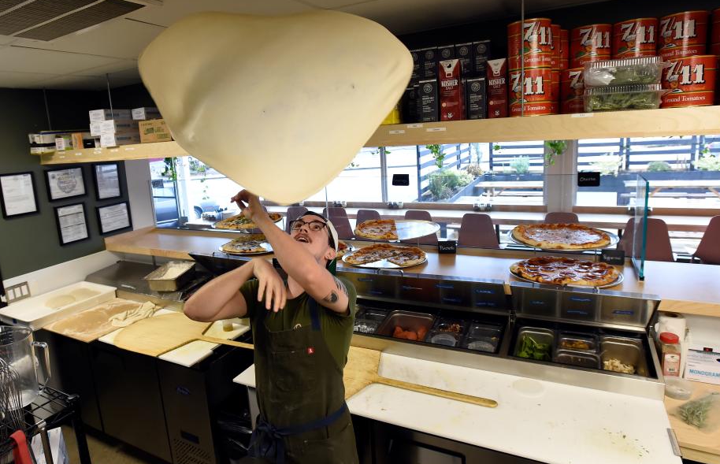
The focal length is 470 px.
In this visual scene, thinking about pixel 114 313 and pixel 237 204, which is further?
pixel 114 313

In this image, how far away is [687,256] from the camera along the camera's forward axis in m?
3.63

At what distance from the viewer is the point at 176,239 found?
153 inches

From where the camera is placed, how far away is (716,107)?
1727 mm

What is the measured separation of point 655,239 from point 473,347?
1.80 meters

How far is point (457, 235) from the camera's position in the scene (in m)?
2.88

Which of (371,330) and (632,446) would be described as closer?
(632,446)

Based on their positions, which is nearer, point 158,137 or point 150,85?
point 150,85

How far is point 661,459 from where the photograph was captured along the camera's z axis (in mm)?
1597

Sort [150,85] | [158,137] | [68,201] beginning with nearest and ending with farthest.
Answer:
[150,85] → [158,137] → [68,201]

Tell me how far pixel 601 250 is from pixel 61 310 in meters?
3.55

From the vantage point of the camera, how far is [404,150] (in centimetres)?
281

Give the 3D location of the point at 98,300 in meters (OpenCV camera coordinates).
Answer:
(-2.03, 0.53, 3.60)

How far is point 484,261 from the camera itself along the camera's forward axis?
8.88 ft

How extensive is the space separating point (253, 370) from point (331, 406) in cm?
92

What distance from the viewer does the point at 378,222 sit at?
3.02 m

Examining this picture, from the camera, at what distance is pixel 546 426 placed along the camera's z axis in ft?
5.91

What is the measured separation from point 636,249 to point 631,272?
0.39ft

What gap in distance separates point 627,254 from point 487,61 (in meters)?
1.27

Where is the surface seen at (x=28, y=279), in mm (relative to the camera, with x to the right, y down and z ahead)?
(-2613, 373, 3667)

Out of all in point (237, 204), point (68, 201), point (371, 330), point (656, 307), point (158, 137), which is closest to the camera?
point (237, 204)

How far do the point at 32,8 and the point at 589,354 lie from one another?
2.63 meters

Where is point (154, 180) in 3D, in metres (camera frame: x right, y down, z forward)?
(-1.92, -0.48, 4.36)
